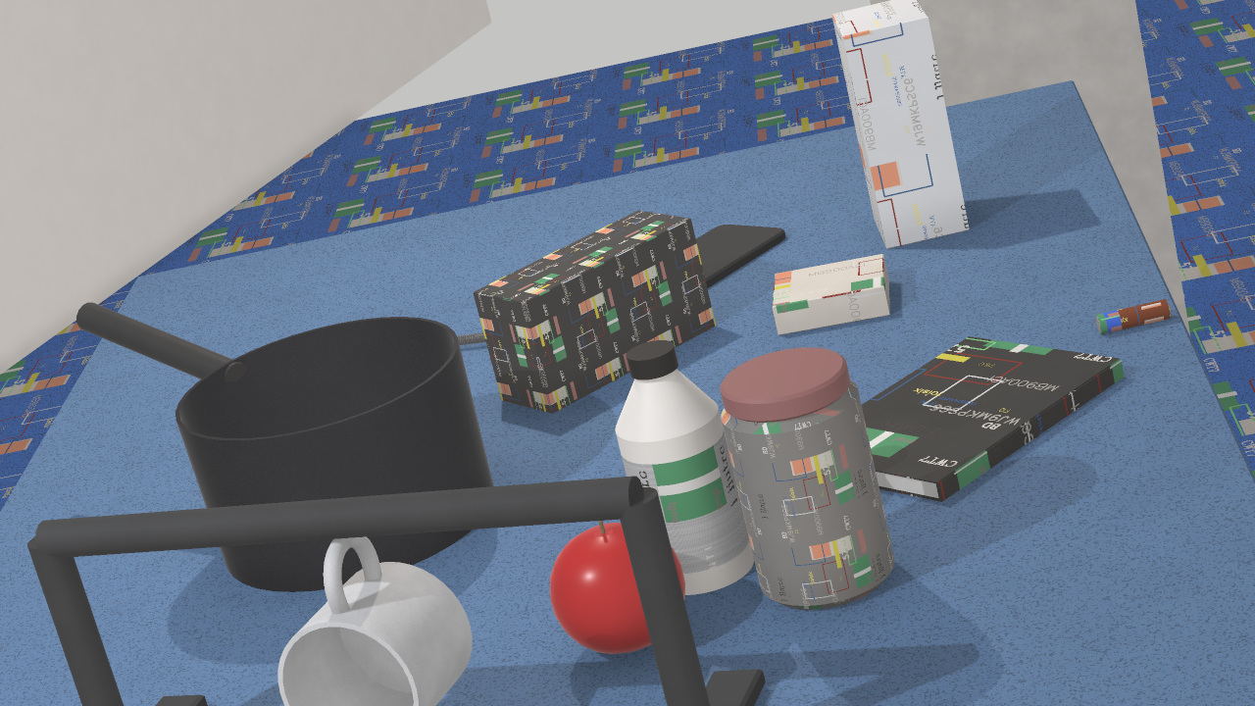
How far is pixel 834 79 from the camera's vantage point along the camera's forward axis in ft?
19.399

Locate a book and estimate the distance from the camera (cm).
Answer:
(975, 411), 177.4 cm

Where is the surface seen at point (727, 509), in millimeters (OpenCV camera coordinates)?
(62, 96, 1641)

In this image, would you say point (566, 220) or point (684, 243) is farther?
point (566, 220)

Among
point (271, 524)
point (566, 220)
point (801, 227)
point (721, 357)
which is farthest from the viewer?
point (566, 220)

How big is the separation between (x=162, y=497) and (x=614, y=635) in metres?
0.558

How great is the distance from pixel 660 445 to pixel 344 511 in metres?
0.239

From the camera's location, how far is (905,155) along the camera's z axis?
211.5 centimetres

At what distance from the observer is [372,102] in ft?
21.689

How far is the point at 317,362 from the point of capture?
1.927 meters

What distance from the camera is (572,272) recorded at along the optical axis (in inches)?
78.12

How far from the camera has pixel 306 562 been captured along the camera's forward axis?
69.89 inches

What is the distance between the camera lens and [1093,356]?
181.4 cm

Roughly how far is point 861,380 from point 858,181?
447 mm

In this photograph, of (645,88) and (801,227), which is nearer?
(801,227)

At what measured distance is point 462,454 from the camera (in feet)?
5.925

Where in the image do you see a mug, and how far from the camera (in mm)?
(387,617), 1464 mm

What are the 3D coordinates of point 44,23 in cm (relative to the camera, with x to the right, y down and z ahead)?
(-120.3, -68.1, 550.2)

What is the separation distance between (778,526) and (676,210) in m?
0.819
